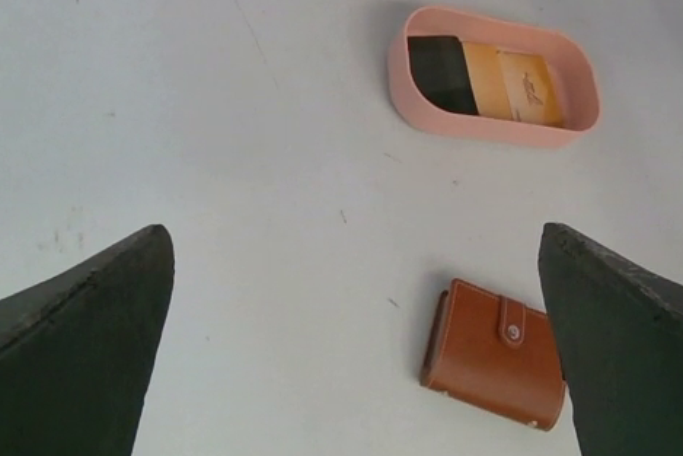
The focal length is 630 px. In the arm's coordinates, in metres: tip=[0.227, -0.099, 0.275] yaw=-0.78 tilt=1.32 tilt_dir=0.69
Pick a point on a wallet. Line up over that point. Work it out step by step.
Wallet: pixel (492, 360)
Where the gripper would land: (192, 358)
Offset right in the image ≈ 0.200 m
Offset up in the image ≈ 0.005 m
Image right, in the arm's axes = (cos(yaw), sin(yaw)) = (cos(-0.78), sin(-0.78)) = (0.711, -0.703)
Image up, in the arm's axes = (-sin(yaw), cos(yaw)) = (0.703, 0.711)
Move = offset right × image right + offset up × image up = 0.200 × (0.711, -0.703) + 0.005 × (0.703, 0.711) = (0.146, -0.137) m
New position = tip + move = (0.227, -0.099) + (0.146, -0.137) = (0.373, -0.236) m
Distance to move = √(0.146² + (-0.137)²) = 0.200 m
Already lined up (within 0.02 m)? 0.200 ≥ 0.02, so no
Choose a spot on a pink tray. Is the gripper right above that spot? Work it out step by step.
Pink tray: pixel (437, 19)
Where the gripper would land: (192, 358)
Offset right in the image ≈ 0.171 m
Offset up in the image ≈ 0.281 m
Image right, in the arm's axes = (cos(yaw), sin(yaw)) = (cos(-0.78), sin(-0.78)) = (0.711, -0.703)
Image up, in the arm's axes = (-sin(yaw), cos(yaw)) = (0.703, 0.711)
Move = offset right × image right + offset up × image up = 0.171 × (0.711, -0.703) + 0.281 × (0.703, 0.711) = (0.319, 0.080) m
New position = tip + move = (0.227, -0.099) + (0.319, 0.080) = (0.546, -0.019) m
Distance to move = √(0.319² + 0.080²) = 0.329 m
Lined up (within 0.02 m)? 0.329 ≥ 0.02, so no
